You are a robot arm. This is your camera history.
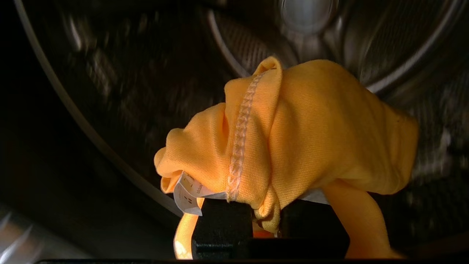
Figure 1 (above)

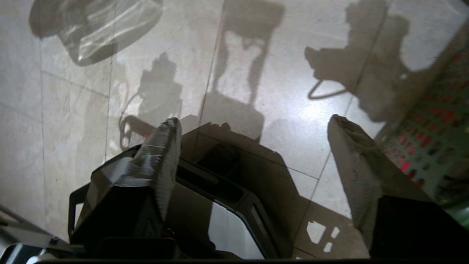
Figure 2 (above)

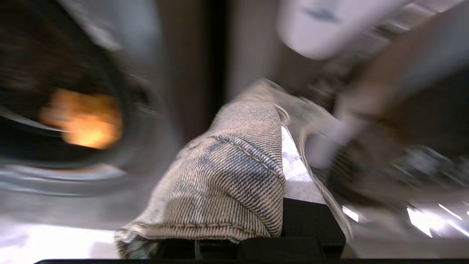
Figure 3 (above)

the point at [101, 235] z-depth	29.7in
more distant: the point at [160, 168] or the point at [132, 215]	the point at [132, 215]
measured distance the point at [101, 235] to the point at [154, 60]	27.5in
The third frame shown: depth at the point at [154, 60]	12.3in
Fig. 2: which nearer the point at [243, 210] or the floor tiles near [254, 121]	the point at [243, 210]
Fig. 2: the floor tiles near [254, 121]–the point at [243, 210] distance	10.1in
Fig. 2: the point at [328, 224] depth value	22.6in
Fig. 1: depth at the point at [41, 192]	10.6in
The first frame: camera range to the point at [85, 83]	12.5in
